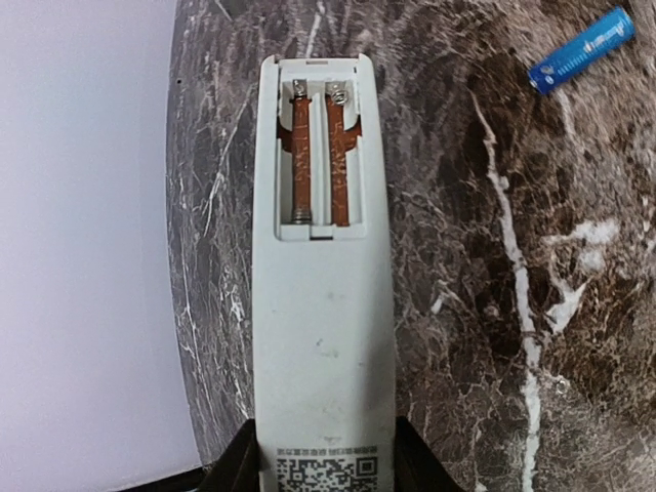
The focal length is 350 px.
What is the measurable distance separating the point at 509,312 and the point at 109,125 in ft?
1.780

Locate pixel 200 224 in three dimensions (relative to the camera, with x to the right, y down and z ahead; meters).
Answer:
(-0.128, -0.024, 0.363)

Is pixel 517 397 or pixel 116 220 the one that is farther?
pixel 116 220

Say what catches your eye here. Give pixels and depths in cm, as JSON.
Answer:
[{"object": "remote control", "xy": [323, 337], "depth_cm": 8.2}, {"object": "batteries", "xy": [581, 48], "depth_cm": 7.7}]

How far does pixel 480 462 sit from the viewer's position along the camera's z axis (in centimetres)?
12.7

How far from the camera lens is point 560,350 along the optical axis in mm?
102

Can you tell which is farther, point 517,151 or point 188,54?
point 188,54

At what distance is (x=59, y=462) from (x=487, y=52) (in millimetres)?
751

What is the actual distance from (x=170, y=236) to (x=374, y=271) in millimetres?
447

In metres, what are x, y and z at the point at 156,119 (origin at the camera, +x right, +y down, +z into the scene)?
(-0.253, -0.198, 0.481)

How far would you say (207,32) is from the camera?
0.327 m

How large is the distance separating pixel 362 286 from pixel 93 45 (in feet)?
1.874

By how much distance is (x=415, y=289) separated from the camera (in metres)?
0.153

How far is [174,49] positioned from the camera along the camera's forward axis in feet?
1.416

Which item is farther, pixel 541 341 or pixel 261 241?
pixel 541 341

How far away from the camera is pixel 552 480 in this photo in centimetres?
9.9

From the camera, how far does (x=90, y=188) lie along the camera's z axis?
1.436 ft

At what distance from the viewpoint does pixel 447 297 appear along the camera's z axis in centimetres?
14.0
